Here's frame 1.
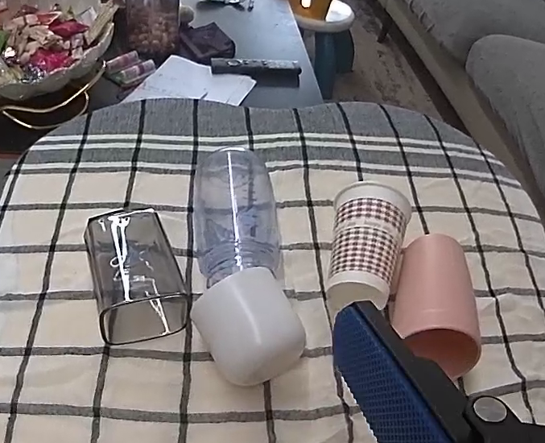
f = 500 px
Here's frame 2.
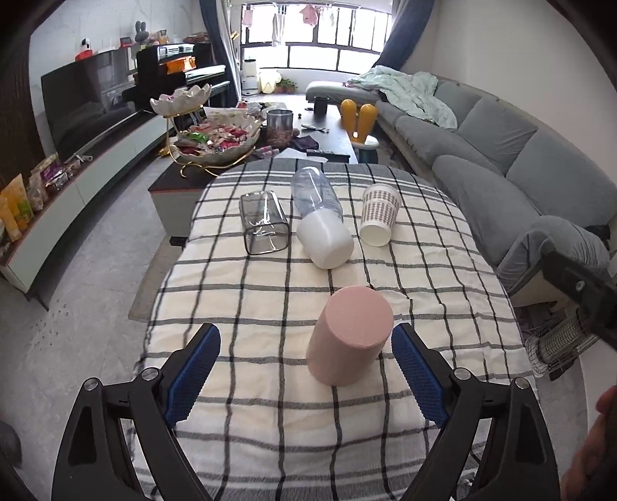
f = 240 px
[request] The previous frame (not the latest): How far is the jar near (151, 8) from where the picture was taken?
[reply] 30.3 in
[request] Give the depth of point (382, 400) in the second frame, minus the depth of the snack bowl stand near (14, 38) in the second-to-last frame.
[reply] -16.0 in
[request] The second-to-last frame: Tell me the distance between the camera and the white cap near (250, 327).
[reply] 12.9 in
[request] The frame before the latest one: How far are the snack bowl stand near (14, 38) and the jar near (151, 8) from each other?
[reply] 9.6 in
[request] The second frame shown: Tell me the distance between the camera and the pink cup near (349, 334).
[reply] 6.7 in
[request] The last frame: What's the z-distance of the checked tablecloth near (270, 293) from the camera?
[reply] 12.3 in
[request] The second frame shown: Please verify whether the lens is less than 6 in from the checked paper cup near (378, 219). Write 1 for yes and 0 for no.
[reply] 0
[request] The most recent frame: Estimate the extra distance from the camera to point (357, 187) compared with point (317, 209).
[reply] 5.6 in
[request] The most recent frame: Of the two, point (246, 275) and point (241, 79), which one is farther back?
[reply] Point (241, 79)
